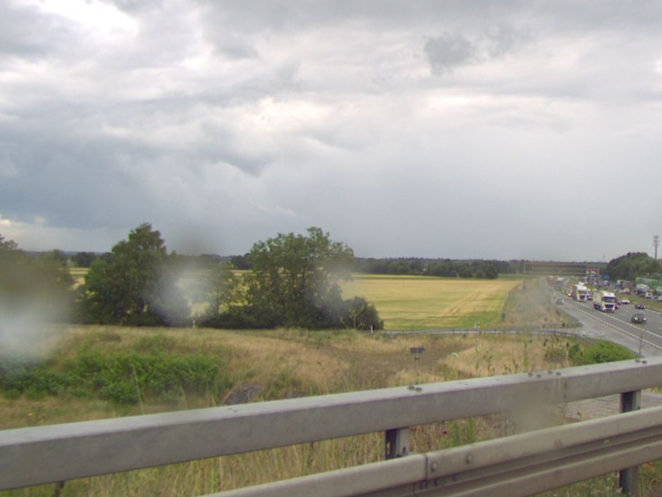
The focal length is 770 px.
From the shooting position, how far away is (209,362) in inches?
2789

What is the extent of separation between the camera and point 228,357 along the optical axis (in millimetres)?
73478

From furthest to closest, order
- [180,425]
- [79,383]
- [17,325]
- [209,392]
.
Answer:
[17,325] > [79,383] > [209,392] > [180,425]

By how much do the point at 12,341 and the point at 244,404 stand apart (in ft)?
102

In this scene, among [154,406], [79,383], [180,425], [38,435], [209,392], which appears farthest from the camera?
[79,383]

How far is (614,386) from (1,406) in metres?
50.2

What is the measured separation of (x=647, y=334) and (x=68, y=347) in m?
76.9

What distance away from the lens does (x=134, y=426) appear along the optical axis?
2324 inches

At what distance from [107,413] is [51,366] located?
15.6 metres

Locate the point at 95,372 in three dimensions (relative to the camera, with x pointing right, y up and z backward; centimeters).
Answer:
(-2198, -1124, -7355)

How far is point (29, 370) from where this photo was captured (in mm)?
75768

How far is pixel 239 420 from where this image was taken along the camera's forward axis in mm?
60309

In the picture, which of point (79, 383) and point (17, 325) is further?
point (17, 325)

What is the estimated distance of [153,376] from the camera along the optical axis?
72420 millimetres

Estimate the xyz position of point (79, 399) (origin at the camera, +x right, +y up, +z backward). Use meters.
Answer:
(-22.22, -12.93, -69.75)

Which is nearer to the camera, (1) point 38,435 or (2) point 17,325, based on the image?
(1) point 38,435

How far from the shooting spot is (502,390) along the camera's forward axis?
8.65m

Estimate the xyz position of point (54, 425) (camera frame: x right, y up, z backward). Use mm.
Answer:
(-20533, -12735, -58501)

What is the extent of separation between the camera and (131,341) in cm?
7898

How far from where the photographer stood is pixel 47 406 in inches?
2648

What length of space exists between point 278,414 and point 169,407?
11.7 meters

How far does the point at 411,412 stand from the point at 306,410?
10287mm
